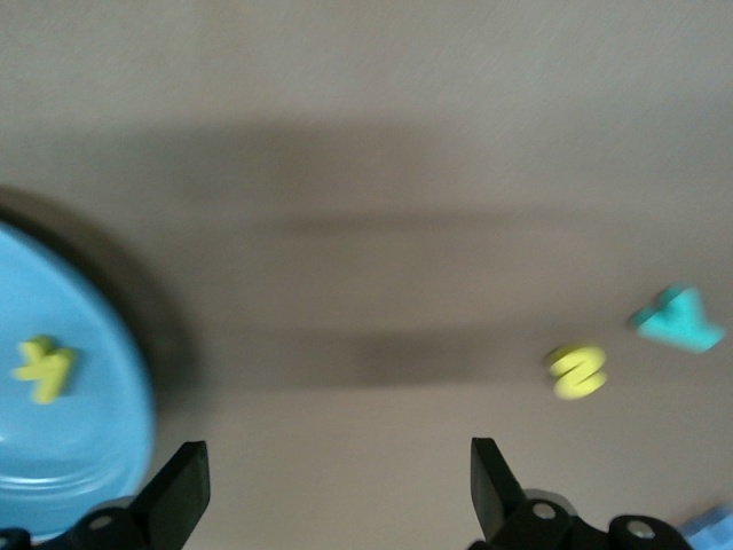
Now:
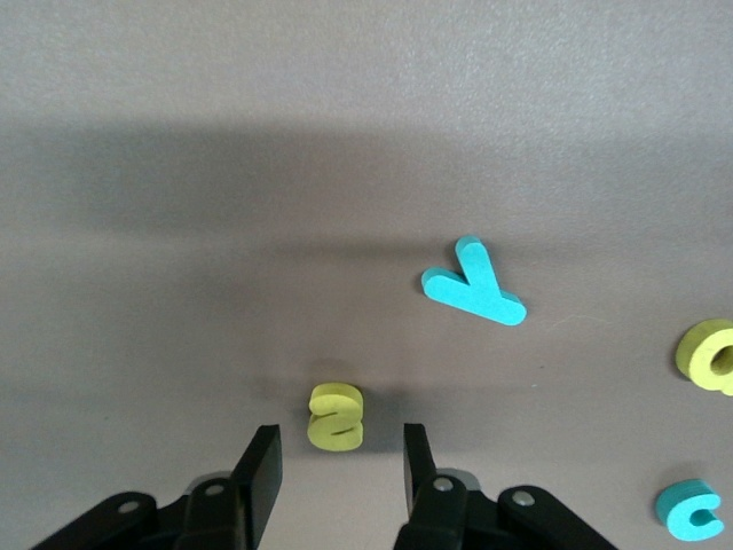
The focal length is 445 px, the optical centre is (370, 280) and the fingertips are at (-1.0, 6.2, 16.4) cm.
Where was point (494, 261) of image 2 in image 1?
[703, 301]
